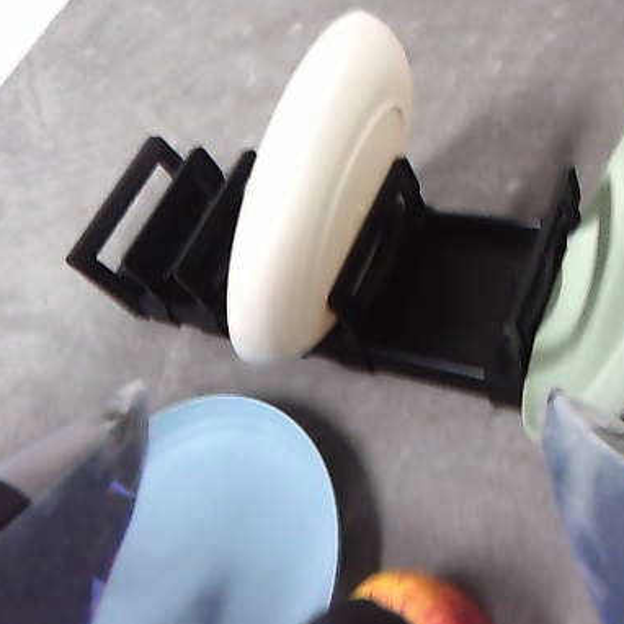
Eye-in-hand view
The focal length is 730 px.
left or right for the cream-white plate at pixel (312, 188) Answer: left
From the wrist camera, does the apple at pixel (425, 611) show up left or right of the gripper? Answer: right
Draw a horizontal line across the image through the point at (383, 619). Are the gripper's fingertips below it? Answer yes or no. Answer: no
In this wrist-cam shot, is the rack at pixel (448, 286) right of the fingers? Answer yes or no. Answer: yes
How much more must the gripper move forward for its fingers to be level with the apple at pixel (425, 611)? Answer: 11.3cm
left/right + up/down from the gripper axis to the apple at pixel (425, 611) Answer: 3.2cm right / 16.6cm down
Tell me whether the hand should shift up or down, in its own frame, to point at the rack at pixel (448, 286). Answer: down
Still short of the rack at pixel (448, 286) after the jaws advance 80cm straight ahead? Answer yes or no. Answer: no
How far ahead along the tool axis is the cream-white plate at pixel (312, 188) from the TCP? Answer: 19.6cm
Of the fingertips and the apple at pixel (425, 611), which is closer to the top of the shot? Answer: the fingertips
